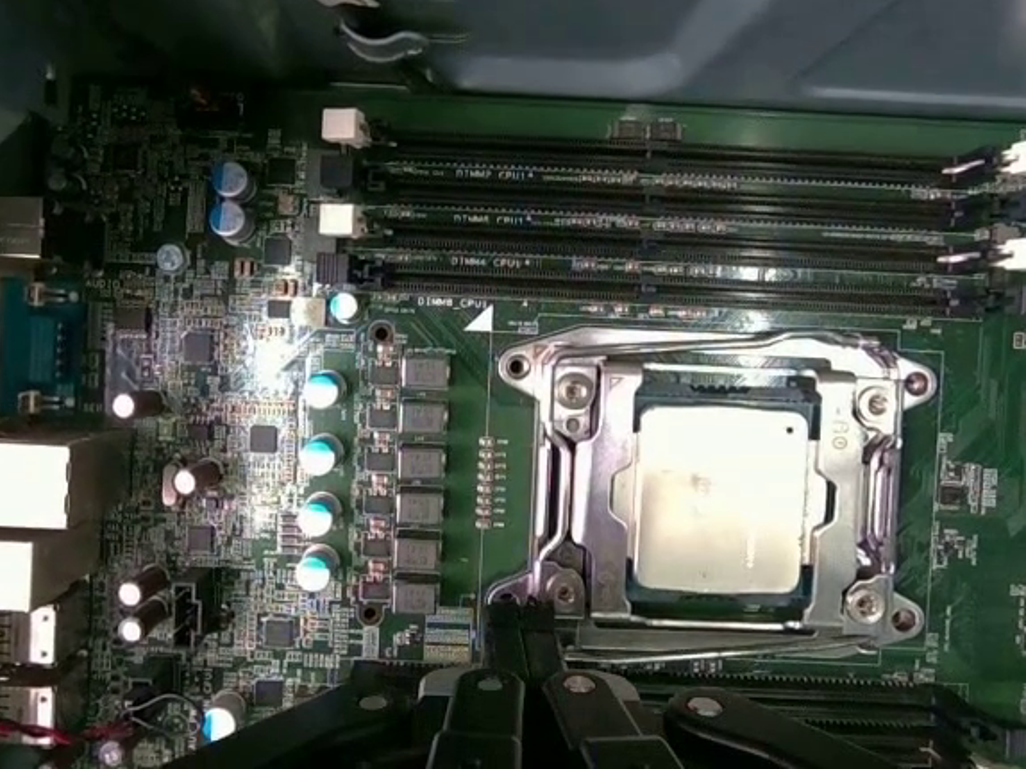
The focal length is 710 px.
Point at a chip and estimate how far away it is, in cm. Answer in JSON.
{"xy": [261, 437], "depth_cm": 16.6}
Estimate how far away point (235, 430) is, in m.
0.17
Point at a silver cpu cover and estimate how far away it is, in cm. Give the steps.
Position in the image: (717, 490)
Opposite edges: (537, 487), (896, 501)
Size in pixels = √((896 − 537)² + (501 − 487)²) = 359 px
Physical size ≈ 8.2 cm
Depth = focal length × physical size ÷ size in pixels = 710 × 8.2 ÷ 359 = 16.2 cm
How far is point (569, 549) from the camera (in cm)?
16.3
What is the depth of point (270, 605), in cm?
16.7
